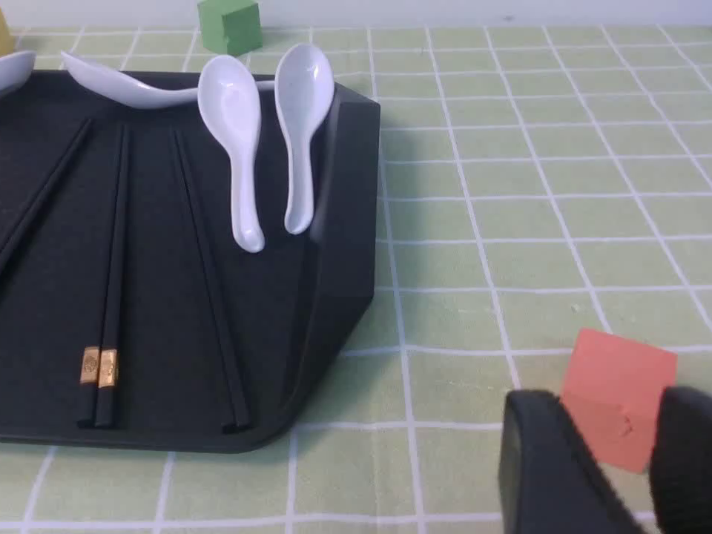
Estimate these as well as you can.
please estimate depth for the point at (268, 385)
30.8cm.
please estimate depth for the red block at pixel (618, 401)
27.3cm.
please estimate depth for the point at (60, 179)
43.9cm.
please estimate depth for the point at (584, 173)
45.1cm.
please estimate depth for the point at (167, 307)
35.0cm.
please estimate depth for the point at (312, 91)
45.9cm.
